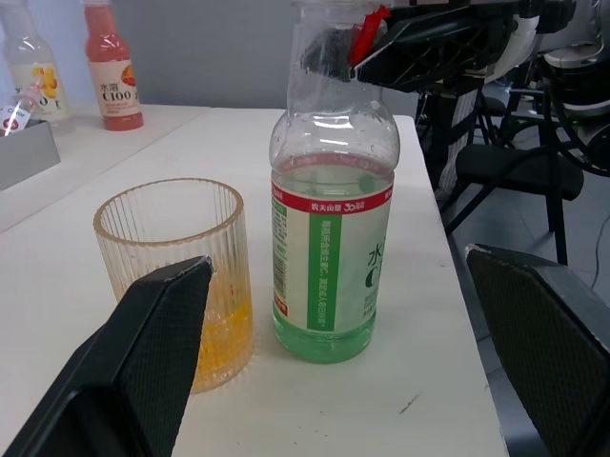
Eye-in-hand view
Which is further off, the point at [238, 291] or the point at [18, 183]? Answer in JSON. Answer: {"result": "point at [18, 183]"}
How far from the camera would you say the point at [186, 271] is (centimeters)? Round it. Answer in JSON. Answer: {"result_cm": 8}
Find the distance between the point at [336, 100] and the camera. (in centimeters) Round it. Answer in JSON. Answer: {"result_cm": 15}
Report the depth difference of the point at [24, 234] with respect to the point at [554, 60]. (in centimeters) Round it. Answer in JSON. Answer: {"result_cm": 4}
